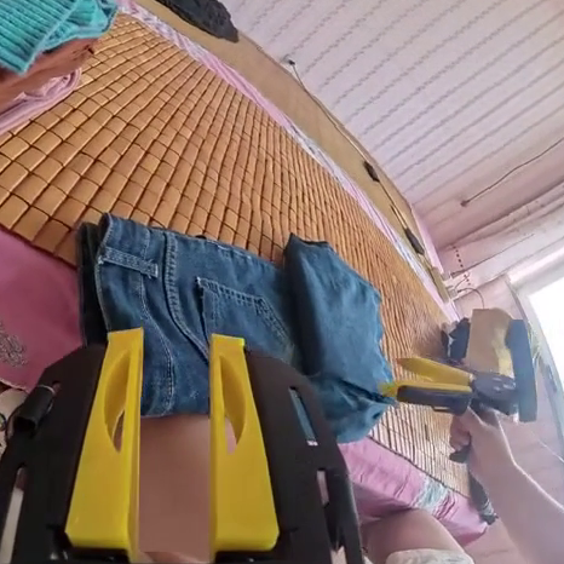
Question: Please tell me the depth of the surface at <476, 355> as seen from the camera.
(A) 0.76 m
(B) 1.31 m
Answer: (B)

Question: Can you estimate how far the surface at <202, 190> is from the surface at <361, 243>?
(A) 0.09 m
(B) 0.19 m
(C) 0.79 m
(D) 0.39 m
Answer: (C)

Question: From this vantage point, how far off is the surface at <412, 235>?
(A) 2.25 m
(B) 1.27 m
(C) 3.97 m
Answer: (A)

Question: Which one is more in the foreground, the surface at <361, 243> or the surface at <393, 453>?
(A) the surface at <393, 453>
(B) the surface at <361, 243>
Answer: (A)

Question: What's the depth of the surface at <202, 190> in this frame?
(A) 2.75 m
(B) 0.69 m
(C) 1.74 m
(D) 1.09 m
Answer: (B)

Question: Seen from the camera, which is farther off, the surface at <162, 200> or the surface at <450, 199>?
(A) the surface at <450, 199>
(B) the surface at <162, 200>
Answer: (A)

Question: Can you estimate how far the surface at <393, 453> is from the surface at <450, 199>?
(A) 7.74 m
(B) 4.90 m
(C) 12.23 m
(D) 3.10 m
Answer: (D)

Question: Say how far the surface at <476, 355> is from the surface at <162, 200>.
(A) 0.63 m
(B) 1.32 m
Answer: (B)

